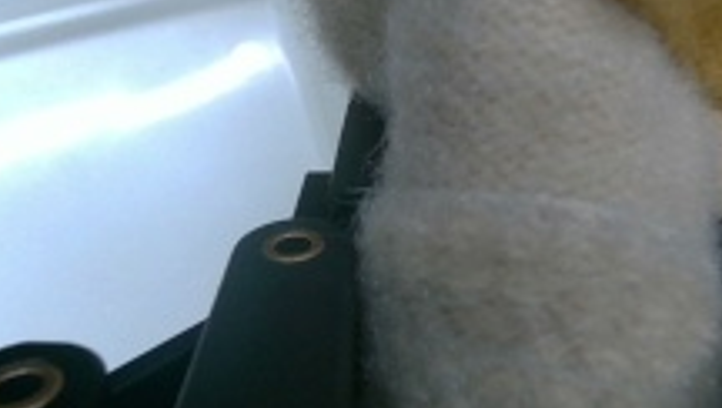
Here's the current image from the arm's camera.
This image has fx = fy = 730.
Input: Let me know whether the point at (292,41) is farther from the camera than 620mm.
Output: No.
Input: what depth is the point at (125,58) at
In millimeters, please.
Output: 276
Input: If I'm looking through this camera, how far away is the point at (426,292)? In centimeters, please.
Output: 7.1
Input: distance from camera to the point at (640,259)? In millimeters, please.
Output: 66
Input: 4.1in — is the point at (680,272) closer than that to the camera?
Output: Yes.
